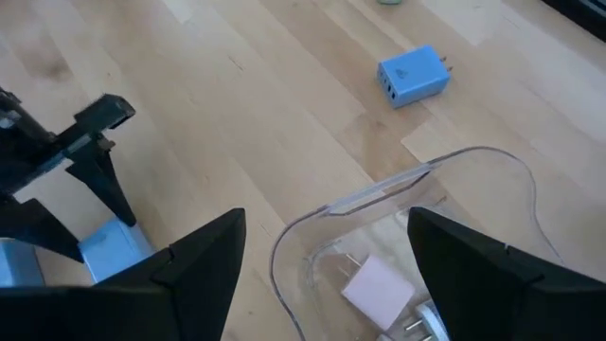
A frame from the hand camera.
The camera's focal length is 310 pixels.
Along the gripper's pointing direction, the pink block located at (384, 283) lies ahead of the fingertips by 10cm.
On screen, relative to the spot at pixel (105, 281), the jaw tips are higher.
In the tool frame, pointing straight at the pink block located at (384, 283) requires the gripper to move down.
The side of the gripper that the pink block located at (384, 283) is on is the right.
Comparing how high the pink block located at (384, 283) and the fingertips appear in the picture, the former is lower.
